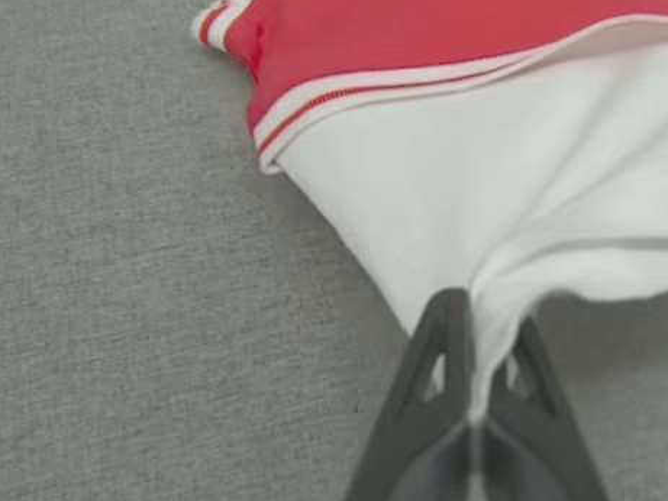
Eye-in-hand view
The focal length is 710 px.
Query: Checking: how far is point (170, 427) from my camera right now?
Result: 18.5 cm
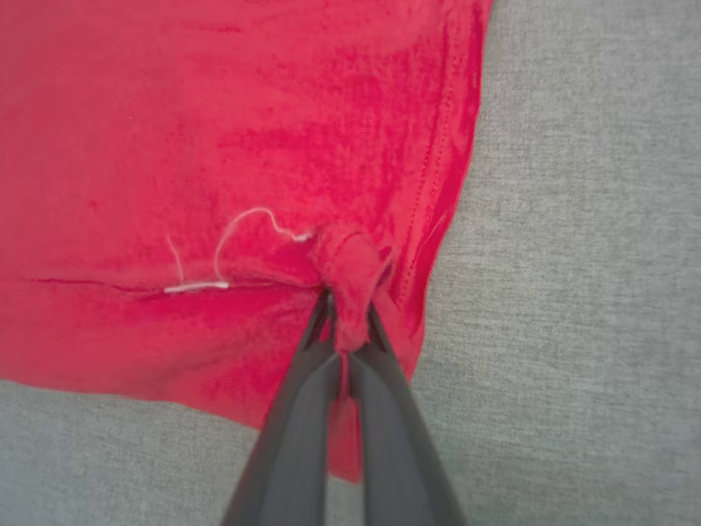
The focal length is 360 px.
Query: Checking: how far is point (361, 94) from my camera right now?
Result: 14.5 cm
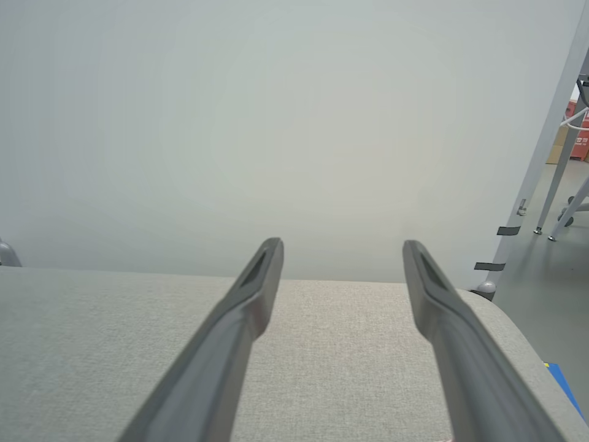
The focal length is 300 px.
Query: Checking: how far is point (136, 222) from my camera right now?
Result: 68.6 cm
